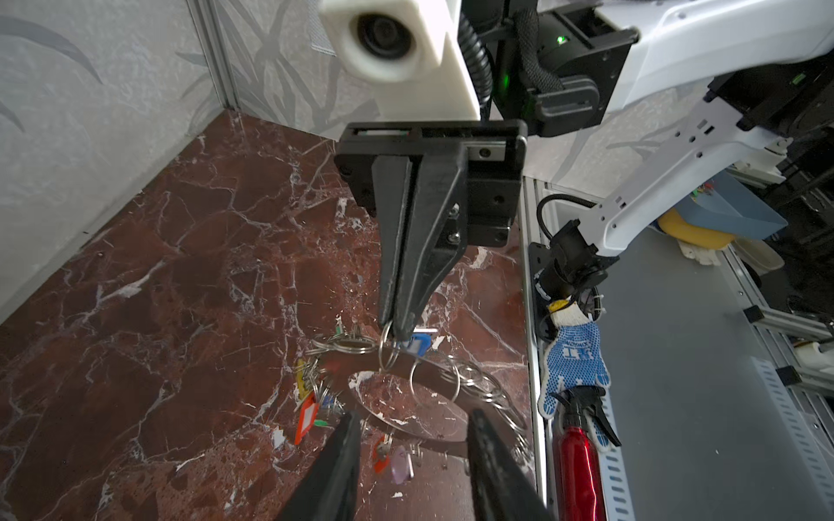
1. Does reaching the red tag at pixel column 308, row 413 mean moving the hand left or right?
left
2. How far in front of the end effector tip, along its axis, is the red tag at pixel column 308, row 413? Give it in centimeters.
18.7
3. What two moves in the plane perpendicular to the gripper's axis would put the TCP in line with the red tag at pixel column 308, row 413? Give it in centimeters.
left 13.1; down 23.8
